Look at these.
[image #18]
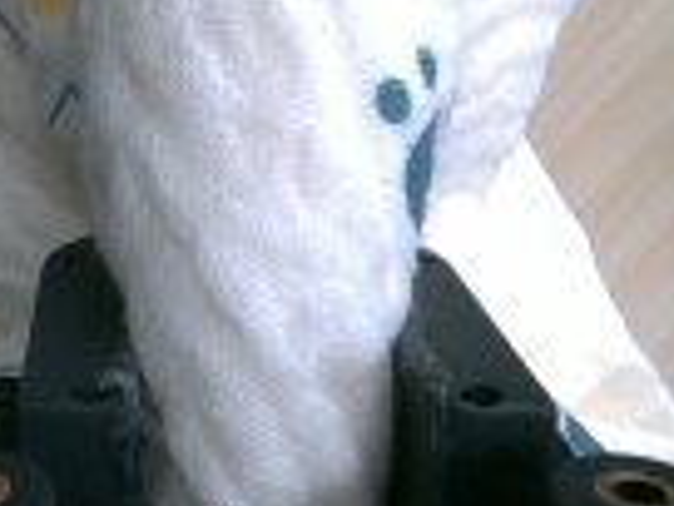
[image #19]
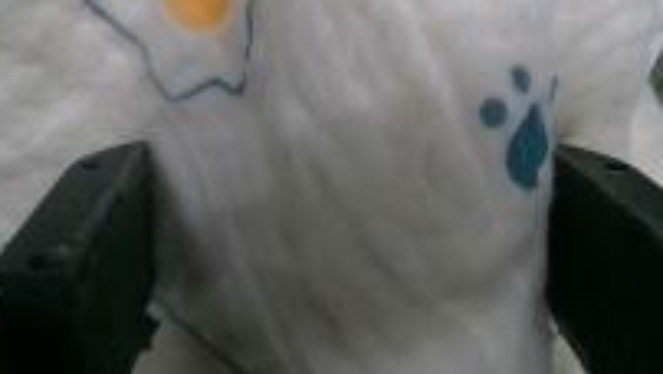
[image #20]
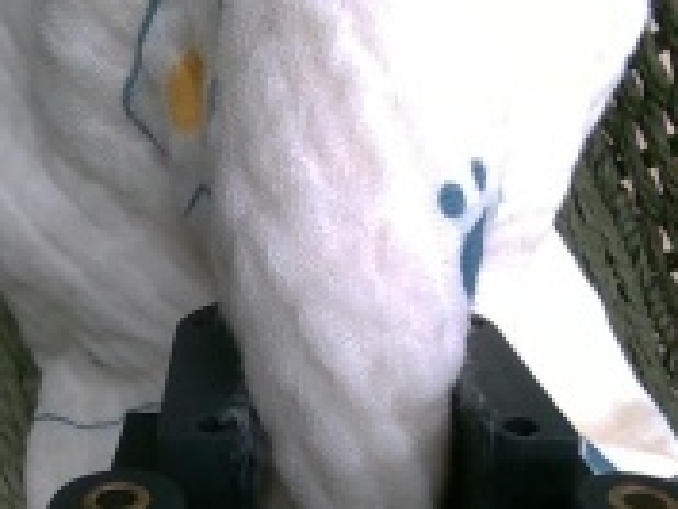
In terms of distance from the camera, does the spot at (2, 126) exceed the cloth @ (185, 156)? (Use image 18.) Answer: yes
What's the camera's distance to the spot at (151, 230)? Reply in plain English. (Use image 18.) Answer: Approximately 3.2 inches.
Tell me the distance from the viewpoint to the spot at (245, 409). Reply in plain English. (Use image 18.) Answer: The spot at (245, 409) sits about 3.2 inches away.
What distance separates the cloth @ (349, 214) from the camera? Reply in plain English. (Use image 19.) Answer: Depth: 3.3 inches.
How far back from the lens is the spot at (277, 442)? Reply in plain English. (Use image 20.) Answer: Approximately 3.2 inches.
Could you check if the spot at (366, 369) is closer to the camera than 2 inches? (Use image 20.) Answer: no
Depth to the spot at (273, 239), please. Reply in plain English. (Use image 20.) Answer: Estimated at 3.2 inches.
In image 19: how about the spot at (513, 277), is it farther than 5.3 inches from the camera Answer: no
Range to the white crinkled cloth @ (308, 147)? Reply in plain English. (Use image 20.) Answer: The depth is 3.2 inches.
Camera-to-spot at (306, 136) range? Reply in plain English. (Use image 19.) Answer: Somewhere near 3.3 inches.
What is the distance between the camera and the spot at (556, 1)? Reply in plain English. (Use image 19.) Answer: About 3.5 inches from the camera.
